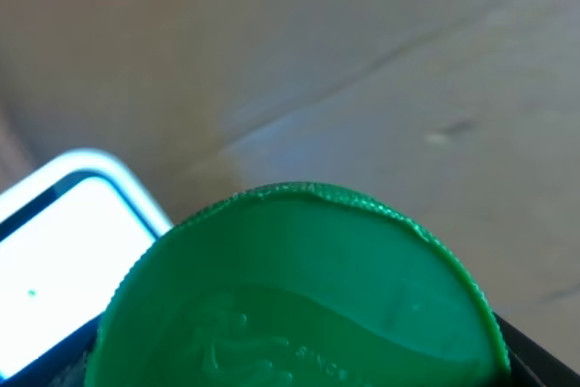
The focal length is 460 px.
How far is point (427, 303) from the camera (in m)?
0.074
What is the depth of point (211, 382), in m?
0.071
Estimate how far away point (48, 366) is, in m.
0.066
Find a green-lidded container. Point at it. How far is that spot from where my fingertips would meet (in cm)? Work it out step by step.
Where the fingertips would meet: pixel (303, 327), depth ~ 9.5 cm
Green-lidded container: pixel (297, 308), depth ~ 7.2 cm
Ahead = object depth - fingertip depth = 7.2 - 9.5 = -2.3 cm
Right of the fingertips ~ -0.1 cm
Down from the fingertips ~ -1.1 cm
Straight-line distance = sqrt(ahead**2 + right**2 + down**2) = sqrt((-2.3)**2 + (-0.1)**2 + (-1.1)**2) = 2.6 cm
